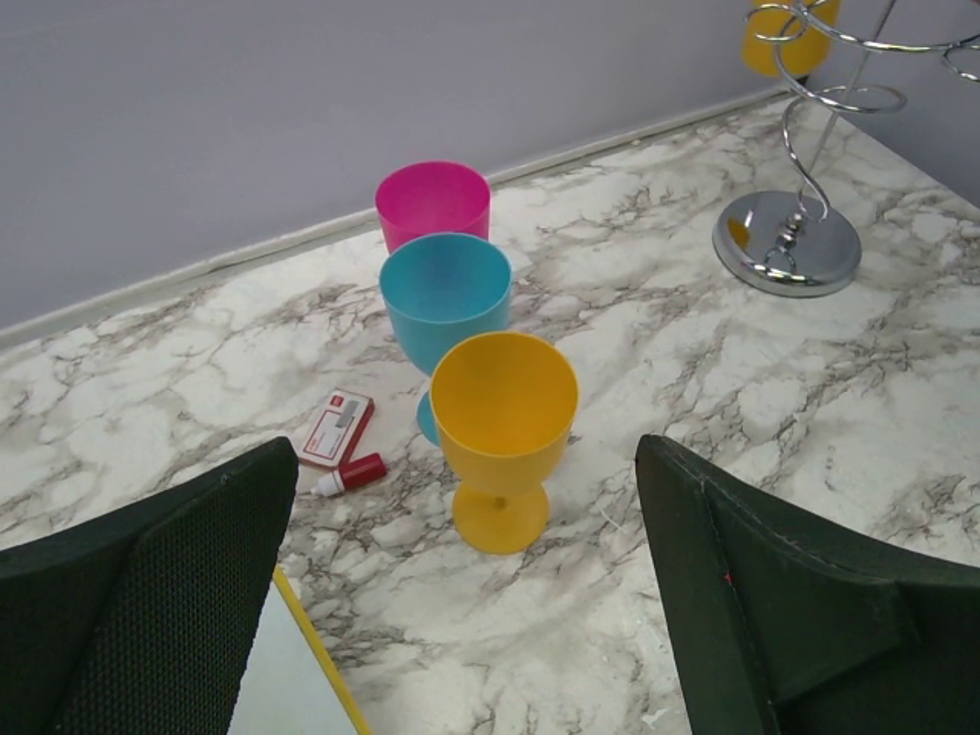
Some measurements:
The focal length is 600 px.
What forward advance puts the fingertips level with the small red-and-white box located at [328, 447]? Close to 18.5 centimeters.
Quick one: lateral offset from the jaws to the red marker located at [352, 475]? 10.2 centimeters to the left.
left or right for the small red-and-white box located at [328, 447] Easy: left.
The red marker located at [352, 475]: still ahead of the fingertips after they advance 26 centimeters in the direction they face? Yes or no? no
